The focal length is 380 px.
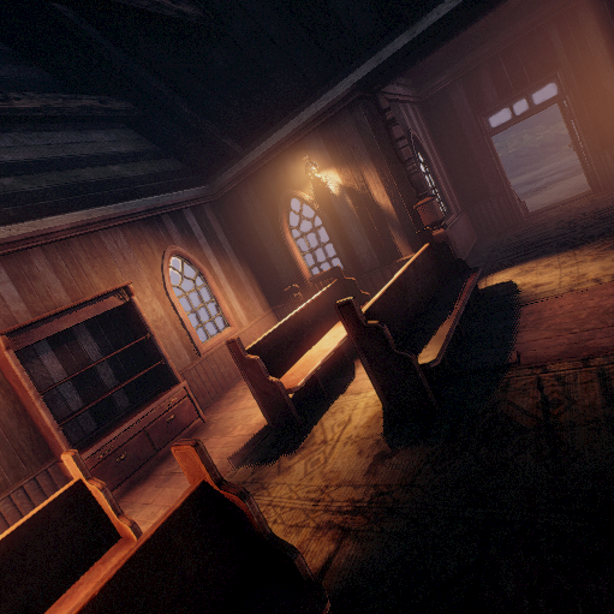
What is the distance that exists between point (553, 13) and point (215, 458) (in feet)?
34.4

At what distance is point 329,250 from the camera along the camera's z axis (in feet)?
114

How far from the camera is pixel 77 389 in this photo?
5668 mm

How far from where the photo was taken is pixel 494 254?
26.1 ft

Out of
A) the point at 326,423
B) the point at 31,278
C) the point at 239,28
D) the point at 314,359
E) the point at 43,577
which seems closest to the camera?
the point at 43,577

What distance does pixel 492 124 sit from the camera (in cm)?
3823

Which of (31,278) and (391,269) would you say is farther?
(391,269)

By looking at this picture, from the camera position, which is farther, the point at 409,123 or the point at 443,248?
the point at 409,123

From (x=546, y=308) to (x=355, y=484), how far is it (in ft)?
10.5

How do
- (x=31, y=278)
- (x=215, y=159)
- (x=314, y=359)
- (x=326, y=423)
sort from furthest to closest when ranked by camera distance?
(x=215, y=159), (x=31, y=278), (x=314, y=359), (x=326, y=423)

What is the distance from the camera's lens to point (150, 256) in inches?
285

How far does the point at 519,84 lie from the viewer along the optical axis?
28.4 ft

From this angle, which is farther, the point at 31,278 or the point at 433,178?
the point at 433,178

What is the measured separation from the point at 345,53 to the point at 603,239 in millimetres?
4967

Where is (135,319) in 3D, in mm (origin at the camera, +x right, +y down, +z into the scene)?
(-2890, 202, 6327)

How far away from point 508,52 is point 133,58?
25.7 ft

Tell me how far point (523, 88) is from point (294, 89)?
534 centimetres

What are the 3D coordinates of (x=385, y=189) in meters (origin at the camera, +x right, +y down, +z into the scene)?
(1.40, -2.14, 6.99)

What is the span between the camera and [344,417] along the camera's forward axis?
4.35 metres

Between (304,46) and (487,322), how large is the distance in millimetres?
5213

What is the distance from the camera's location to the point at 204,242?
8379mm

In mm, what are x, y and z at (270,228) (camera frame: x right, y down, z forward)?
(-821, -1751, 8549)

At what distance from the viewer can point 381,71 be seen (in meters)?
6.25
